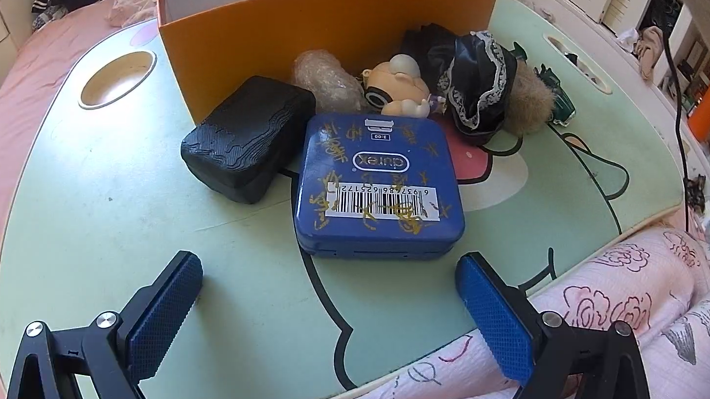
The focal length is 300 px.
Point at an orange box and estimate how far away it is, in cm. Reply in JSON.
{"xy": [237, 16], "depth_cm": 12.1}
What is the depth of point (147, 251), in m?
0.119
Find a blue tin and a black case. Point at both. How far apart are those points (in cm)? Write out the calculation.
Blue tin: pixel (378, 193), depth: about 10.9 cm
Black case: pixel (254, 134), depth: about 12.2 cm
Gap in the image plane: about 5.4 cm
Depth gap = 12.2 - 10.9 = 1.3 cm
Distance = sqrt(gap in the image plane^2 + depth gap^2) = sqrt(5.4^2 + 1.3^2) = 5.6 cm
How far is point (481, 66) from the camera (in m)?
0.130
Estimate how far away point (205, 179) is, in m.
0.127
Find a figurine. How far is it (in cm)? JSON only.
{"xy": [395, 87], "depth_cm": 14.1}
